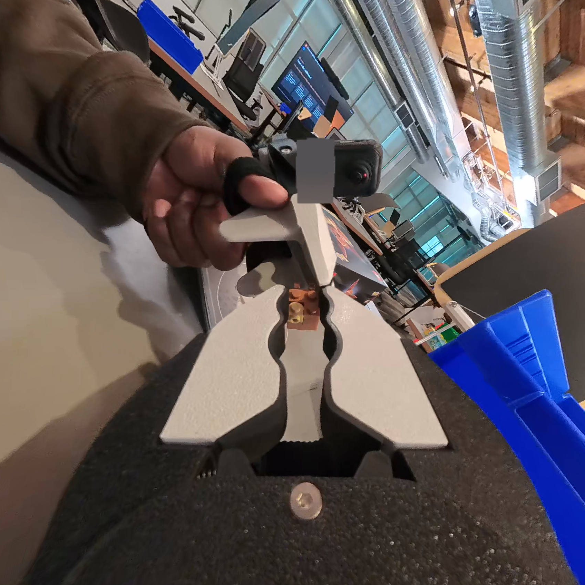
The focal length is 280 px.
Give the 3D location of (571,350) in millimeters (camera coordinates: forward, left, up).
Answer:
(432, -460, -96)

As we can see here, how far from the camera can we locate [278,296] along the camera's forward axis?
4.60 inches

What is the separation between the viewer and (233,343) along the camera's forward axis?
0.091 metres

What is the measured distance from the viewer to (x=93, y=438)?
14.7cm

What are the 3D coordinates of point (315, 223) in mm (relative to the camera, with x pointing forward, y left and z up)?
(149, -12, 36)

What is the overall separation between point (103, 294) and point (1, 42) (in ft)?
0.600

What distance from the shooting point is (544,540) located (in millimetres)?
44

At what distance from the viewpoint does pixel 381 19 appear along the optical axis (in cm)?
444.0

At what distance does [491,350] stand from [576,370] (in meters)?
0.387

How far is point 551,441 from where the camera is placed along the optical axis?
0.153m

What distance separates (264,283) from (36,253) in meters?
0.153

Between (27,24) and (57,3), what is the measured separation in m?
0.037

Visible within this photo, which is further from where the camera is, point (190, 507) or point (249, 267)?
point (249, 267)

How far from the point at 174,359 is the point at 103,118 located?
0.713 feet

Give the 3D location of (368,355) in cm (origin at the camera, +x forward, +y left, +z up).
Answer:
(8.6, -2.4, -2.0)

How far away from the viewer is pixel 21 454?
12.6 cm

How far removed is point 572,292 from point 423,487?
628mm

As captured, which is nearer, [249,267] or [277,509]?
[277,509]

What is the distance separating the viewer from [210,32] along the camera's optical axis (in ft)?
16.109

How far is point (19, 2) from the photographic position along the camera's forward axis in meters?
0.215

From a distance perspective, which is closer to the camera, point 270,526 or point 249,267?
point 270,526
